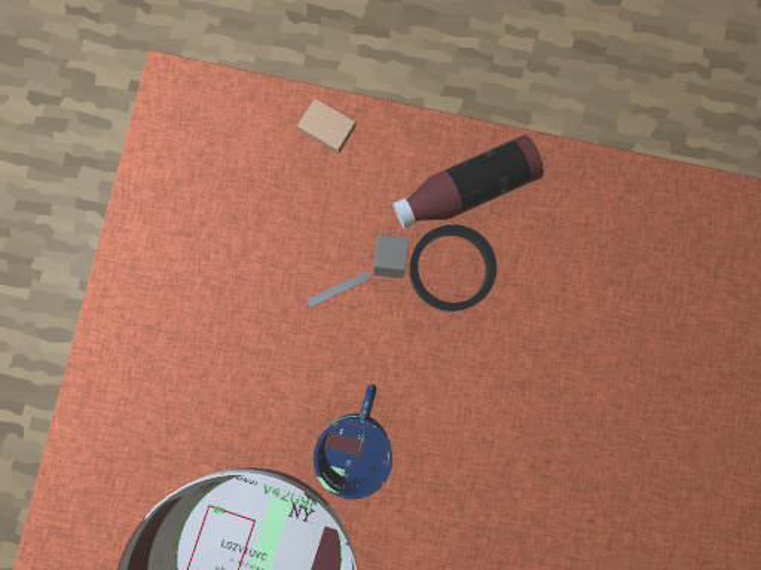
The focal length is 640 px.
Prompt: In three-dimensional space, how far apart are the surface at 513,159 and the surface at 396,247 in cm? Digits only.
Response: 15.9

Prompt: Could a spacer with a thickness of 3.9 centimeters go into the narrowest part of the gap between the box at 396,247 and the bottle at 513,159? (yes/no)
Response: No

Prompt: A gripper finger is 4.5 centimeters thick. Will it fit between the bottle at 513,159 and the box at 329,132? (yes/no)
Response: Yes

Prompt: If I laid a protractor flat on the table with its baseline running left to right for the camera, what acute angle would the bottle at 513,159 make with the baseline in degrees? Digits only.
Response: 24

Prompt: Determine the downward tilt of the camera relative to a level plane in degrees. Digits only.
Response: 84

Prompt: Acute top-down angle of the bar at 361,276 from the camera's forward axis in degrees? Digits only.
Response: 60

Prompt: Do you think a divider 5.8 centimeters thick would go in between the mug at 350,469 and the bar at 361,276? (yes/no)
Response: Yes

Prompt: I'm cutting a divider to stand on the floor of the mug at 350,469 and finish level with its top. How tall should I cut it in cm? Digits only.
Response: 6.8

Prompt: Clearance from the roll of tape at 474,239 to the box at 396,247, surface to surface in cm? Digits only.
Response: 0.6

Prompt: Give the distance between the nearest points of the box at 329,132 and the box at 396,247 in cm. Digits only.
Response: 11.3

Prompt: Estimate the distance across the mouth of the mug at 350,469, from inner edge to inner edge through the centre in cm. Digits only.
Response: 6.9

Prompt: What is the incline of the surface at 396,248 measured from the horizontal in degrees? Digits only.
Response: 0

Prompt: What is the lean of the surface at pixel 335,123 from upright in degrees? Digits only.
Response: 90

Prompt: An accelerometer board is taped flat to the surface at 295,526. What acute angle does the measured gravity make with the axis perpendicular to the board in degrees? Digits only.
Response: 0

